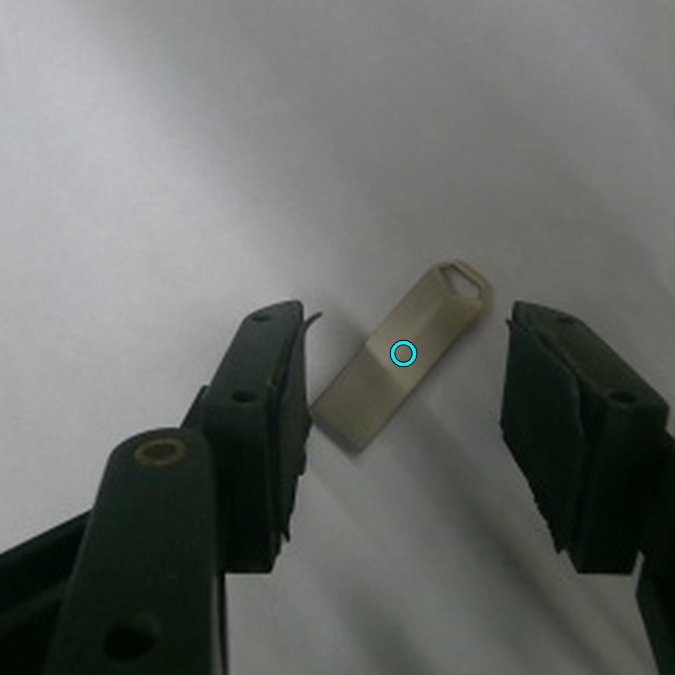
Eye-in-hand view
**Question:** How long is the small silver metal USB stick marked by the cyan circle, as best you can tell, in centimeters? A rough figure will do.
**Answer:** Roughly 4 cm at its longest.

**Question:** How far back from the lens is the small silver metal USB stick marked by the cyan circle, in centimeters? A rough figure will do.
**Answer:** 11 cm.

